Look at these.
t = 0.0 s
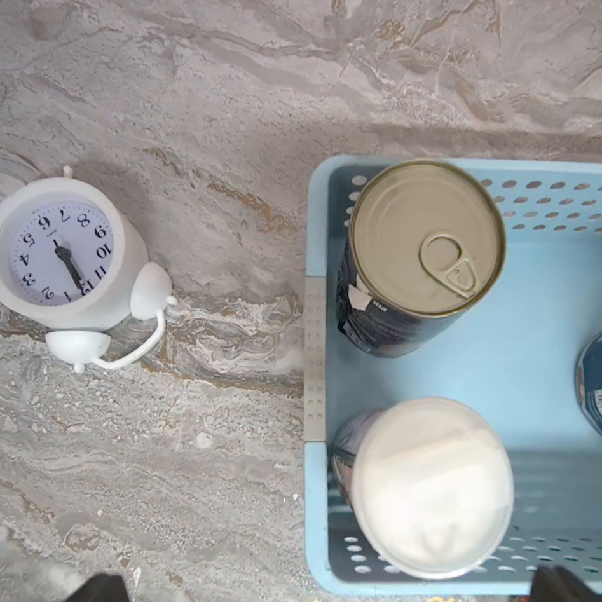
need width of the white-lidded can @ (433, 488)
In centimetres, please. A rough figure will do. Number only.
6

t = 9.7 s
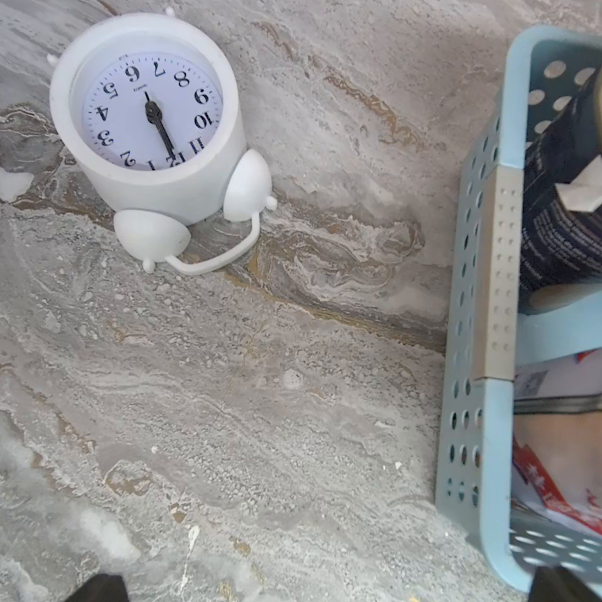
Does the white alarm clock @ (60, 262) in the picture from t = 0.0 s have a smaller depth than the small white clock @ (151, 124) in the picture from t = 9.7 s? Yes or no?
no

